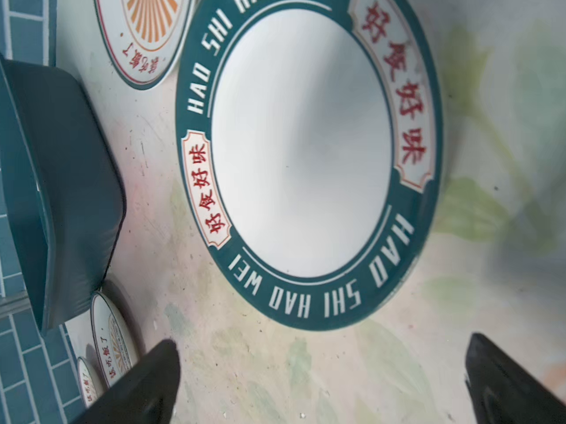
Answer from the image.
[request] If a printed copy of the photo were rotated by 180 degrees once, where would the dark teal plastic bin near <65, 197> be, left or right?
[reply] right
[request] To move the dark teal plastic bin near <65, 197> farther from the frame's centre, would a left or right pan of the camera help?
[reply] right
